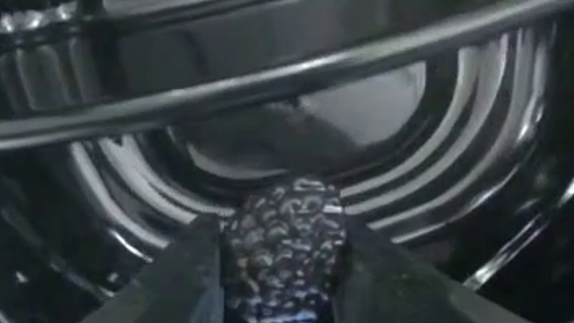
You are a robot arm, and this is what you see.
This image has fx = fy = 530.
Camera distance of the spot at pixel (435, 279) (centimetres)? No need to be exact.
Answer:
7 centimetres
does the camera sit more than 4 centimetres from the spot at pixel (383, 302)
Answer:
Yes
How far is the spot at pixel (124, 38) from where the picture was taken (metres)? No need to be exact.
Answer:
0.12 metres
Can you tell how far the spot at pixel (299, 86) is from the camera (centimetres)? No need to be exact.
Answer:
10 centimetres
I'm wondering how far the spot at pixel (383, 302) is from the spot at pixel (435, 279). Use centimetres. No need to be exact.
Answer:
1 centimetre
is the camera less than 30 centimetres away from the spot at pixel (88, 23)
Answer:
Yes
